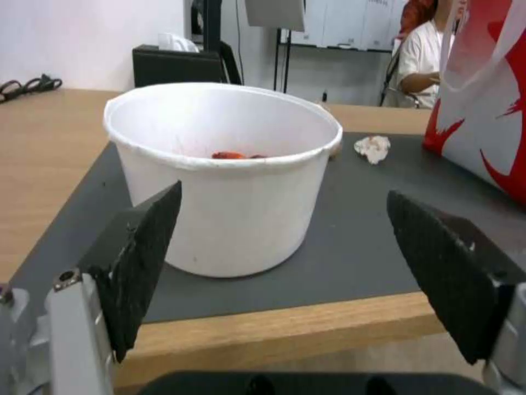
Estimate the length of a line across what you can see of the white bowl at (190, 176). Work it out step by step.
True size ≈ 16.3 cm
Edges: (122, 168), (317, 192)
Size in the image = sqrt((317 - 122)^2 + (192 - 168)^2) = 196 px
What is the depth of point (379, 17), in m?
2.91
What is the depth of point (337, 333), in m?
0.22
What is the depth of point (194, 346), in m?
0.20
